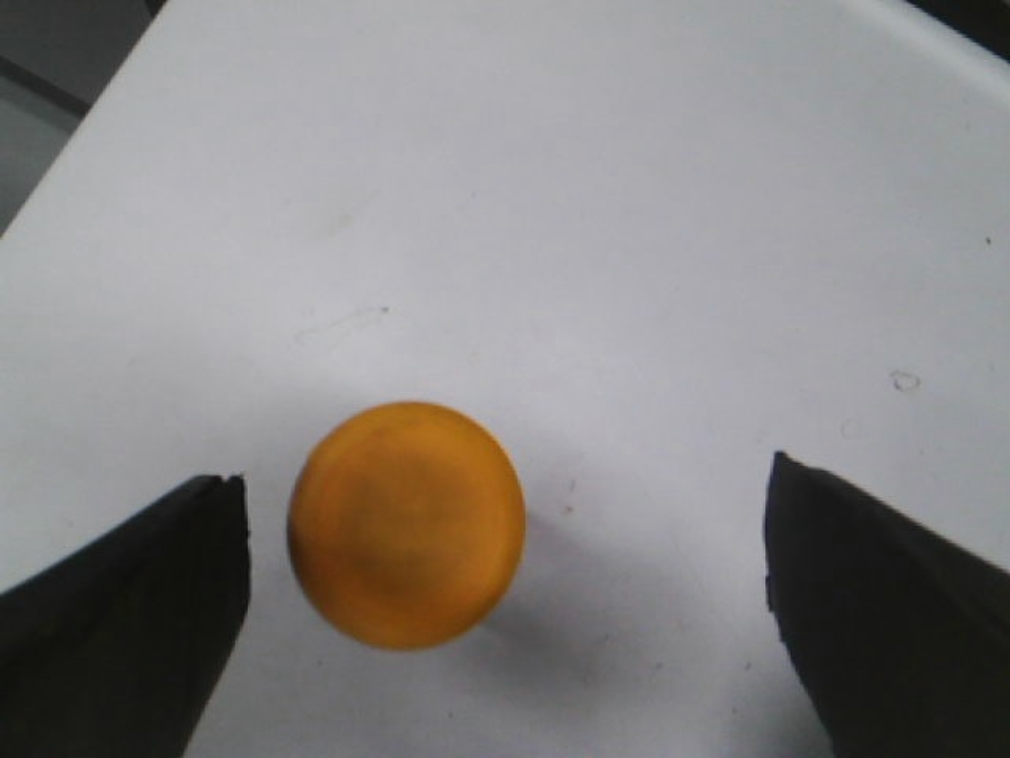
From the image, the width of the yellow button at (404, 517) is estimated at 4 centimeters.
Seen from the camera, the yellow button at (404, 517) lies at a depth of 12 centimeters.
